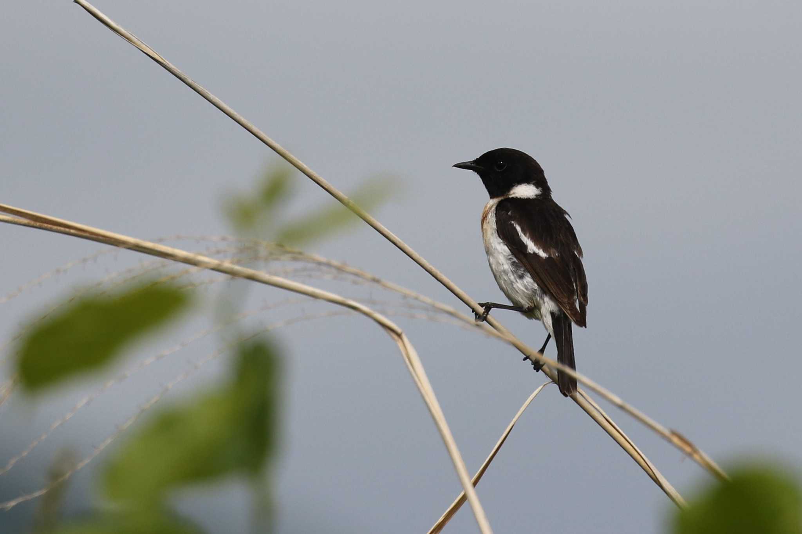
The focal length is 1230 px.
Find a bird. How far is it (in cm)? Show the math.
Pixel: (533, 251)
Edges: (497, 148), (574, 391)
Size in pixels = sqrt((574 - 497)**2 + (391 - 148)**2) = 255 px
Physical size ~ 11.3 cm
Distance from the camera = focal length * physical size / size in pixels = 1230 * 11.3 / 255 = 54.5 cm
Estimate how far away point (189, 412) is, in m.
0.22
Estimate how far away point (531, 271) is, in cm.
52.8
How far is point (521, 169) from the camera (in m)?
0.63
